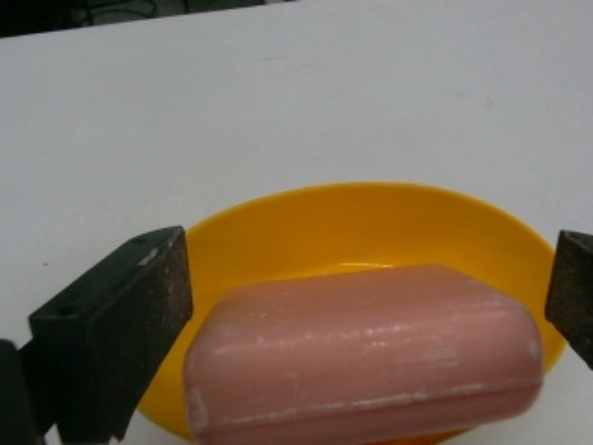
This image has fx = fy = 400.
The direct distance between the pink rounded soap bar near (362, 345) and the spot at pixel (215, 345) works out to 3.0 centimeters.
The range from the camera to the shallow orange plastic dish near (353, 217) is 13.3 centimeters.
From where the picture was taken, the spot at pixel (4, 390) is about 5.6 centimeters away.
Between the spot at pixel (56, 388) and the spot at pixel (43, 76), the greater distance from the camera belongs to the spot at pixel (43, 76).
The shallow orange plastic dish near (353, 217) lies at a distance from the spot at pixel (56, 388) of about 9.3 centimeters.
